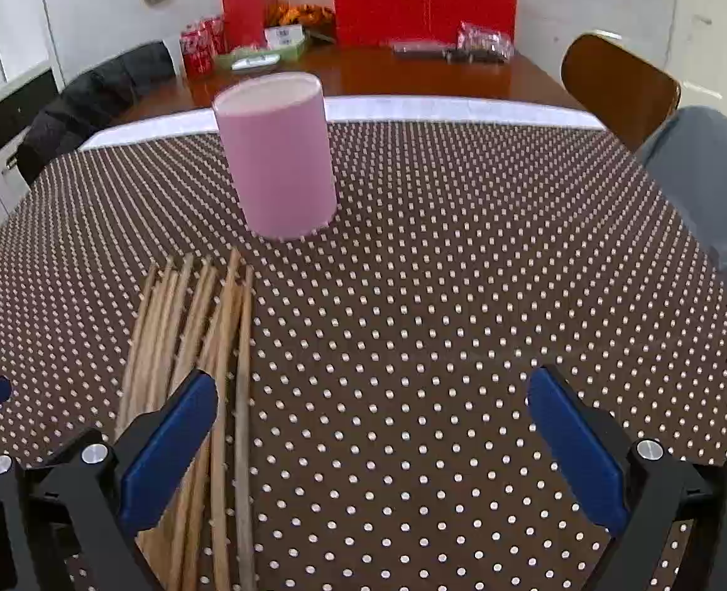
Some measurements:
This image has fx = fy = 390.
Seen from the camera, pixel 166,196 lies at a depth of 0.36m.
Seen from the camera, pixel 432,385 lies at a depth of 0.21m.
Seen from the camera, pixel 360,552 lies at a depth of 0.15m.
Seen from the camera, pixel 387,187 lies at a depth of 0.34m.
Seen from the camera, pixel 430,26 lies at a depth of 0.68m.
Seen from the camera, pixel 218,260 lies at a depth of 0.29m.
